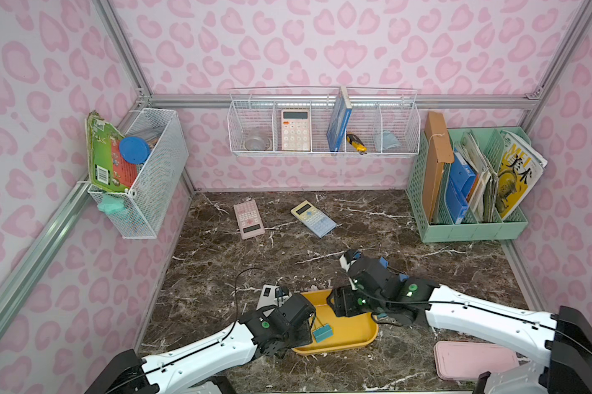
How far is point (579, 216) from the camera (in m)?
0.855
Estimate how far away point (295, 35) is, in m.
0.857
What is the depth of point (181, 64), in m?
0.903
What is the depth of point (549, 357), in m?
0.430
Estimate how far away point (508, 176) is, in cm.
104.0
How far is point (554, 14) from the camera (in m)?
0.814
